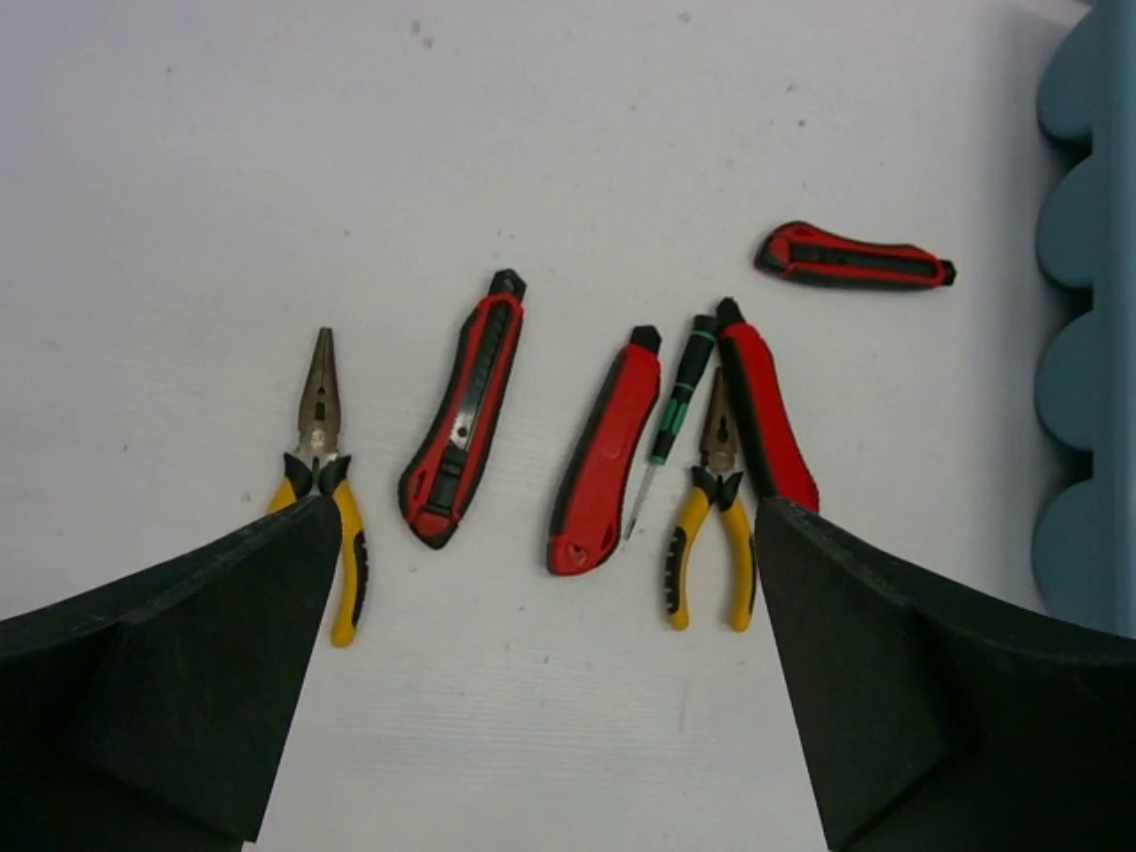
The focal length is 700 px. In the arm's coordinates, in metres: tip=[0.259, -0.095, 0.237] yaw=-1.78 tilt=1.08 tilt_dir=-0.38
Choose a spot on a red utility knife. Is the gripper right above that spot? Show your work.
Red utility knife: at (604, 453)
Spot straight below the gripper: (433, 535)
Error right in the image ≈ 0.093 m
Error up in the image ≈ 0.045 m
Image right, in the arm's axes = (cos(yaw), sin(yaw)) = (cos(-1.78), sin(-1.78)) = (-0.208, -0.978)
Image up, in the arm's axes = (-sin(yaw), cos(yaw)) = (0.978, -0.208)
Move = error right × image right + error up × image up = 0.093 × (-0.208, -0.978) + 0.045 × (0.978, -0.208) = (0.025, -0.100) m
Goal = tip + move = (0.259, -0.095) + (0.025, -0.100) = (0.284, -0.195) m
Distance to move = √(0.025² + (-0.100)²) = 0.103 m
Lined up (within 0.02 m)? 0.103 ≥ 0.02, so no
